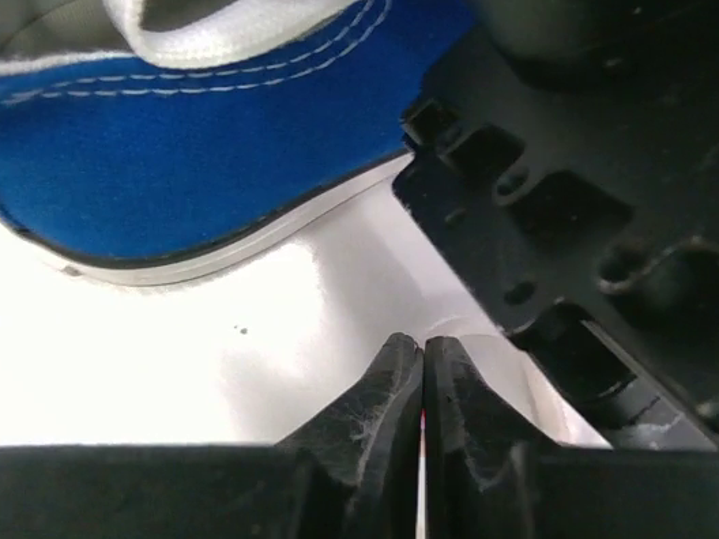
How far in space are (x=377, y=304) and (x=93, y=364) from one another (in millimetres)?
68

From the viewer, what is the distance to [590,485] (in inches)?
1.24

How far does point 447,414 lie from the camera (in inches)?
3.61

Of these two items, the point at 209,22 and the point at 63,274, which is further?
the point at 63,274

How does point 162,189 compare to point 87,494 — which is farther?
point 162,189

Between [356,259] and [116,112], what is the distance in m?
0.076

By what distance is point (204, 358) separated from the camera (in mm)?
146

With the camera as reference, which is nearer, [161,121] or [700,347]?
[700,347]

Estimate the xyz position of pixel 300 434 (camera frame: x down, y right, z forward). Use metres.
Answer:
(0.025, -0.009, 0.089)

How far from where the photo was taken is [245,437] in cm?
14.5

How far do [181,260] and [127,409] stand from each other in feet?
0.128

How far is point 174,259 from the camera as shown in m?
0.128

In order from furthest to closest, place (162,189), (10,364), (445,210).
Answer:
1. (10,364)
2. (162,189)
3. (445,210)

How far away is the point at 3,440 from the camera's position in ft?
0.447

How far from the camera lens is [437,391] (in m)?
0.103

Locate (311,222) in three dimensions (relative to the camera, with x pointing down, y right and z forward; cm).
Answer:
(-1.2, -1.2, 15.3)

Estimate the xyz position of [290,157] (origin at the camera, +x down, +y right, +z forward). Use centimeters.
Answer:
(-2.2, -1.3, 11.8)

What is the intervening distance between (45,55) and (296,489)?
6.7cm

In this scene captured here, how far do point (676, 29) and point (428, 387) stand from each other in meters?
0.075

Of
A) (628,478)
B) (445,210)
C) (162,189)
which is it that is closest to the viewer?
(628,478)

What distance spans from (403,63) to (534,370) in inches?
3.62

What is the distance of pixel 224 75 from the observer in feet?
0.318

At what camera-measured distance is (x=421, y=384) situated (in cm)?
11.2
